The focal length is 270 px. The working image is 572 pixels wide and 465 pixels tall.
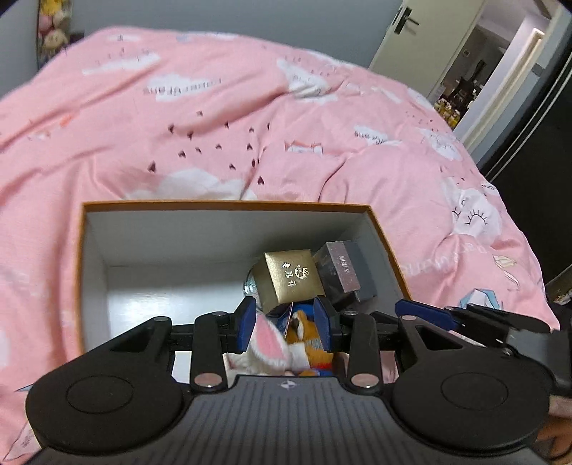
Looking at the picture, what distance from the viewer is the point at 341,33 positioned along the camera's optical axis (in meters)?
1.53

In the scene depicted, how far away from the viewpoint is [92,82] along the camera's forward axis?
40.0cm

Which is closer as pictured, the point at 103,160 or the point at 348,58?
the point at 103,160

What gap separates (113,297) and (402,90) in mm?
1433

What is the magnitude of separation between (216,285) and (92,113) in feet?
1.34

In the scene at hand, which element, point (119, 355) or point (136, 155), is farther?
point (136, 155)

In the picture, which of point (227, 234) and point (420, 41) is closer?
point (227, 234)

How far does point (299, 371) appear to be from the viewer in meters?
0.23

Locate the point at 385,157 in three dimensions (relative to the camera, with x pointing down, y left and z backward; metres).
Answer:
(-0.145, -0.174, -0.435)

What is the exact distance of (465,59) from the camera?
3.09 meters

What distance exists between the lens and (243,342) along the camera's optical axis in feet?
0.34

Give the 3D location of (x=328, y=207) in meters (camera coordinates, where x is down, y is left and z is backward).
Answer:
(-0.034, -0.043, -0.277)

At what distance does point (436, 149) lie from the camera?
782 millimetres

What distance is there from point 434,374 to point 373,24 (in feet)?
7.50

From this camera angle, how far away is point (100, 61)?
0.49 m

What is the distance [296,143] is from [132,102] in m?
0.35

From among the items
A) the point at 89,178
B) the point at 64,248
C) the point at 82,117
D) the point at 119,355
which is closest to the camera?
the point at 119,355

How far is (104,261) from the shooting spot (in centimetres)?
24.1

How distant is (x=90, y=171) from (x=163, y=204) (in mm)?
183

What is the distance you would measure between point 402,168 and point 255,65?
0.44 meters

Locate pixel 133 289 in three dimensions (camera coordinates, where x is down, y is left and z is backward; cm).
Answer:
(5.5, 17.0, -25.6)

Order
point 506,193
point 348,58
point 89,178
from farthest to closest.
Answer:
point 348,58 → point 506,193 → point 89,178

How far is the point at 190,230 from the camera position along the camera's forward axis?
0.792ft
